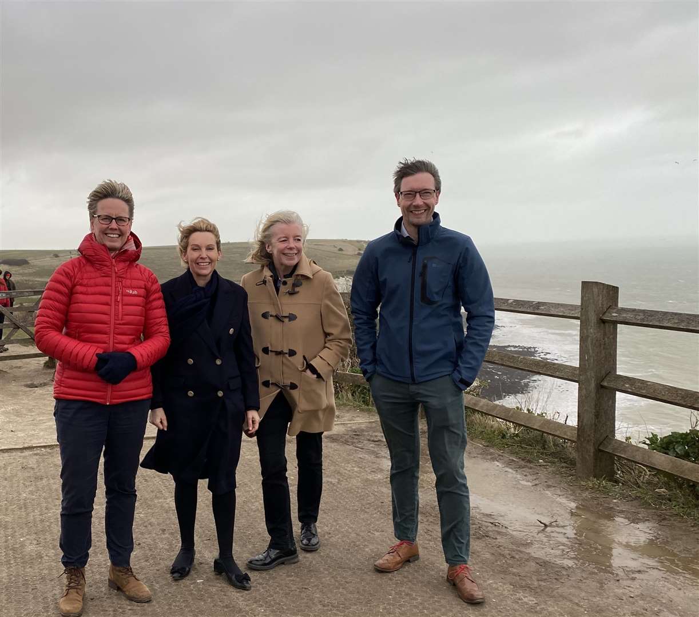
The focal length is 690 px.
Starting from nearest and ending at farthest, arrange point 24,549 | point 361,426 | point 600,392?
point 24,549 < point 600,392 < point 361,426

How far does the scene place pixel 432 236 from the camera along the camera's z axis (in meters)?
3.54

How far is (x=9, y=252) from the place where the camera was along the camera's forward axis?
6562cm

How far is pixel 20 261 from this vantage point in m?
46.6

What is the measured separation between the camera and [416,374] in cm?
347

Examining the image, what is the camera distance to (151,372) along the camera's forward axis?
11.2 ft

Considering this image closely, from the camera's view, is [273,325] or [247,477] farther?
[247,477]

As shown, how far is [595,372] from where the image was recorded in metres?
5.14

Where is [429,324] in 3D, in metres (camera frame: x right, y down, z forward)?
(0.40, 0.08, 3.47)

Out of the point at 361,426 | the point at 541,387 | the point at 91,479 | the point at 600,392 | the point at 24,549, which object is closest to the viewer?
the point at 91,479

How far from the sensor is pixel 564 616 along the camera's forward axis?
318cm

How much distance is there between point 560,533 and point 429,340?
1.73 meters

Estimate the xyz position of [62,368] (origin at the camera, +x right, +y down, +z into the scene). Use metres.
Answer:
(-1.32, 0.28, 3.16)

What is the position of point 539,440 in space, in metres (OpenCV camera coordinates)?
(1.66, 1.16, 6.02)

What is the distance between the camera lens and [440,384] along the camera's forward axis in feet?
11.3

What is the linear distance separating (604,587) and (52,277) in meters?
3.09

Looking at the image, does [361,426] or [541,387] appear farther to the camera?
[541,387]

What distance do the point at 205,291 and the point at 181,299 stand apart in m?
0.13

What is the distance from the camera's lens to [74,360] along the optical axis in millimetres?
3057

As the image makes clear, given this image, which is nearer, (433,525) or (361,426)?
(433,525)

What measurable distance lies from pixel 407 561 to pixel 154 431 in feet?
11.6

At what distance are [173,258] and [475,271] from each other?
41065 millimetres

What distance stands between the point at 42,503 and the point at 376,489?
228 cm
